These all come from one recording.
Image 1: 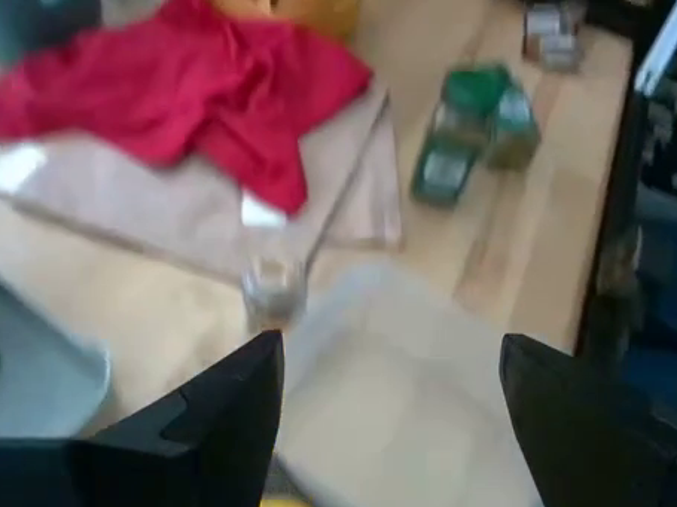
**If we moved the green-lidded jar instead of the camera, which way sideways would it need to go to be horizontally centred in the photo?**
left

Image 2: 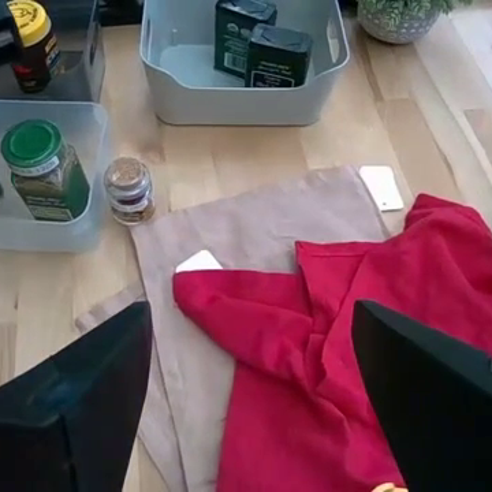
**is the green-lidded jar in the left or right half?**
left

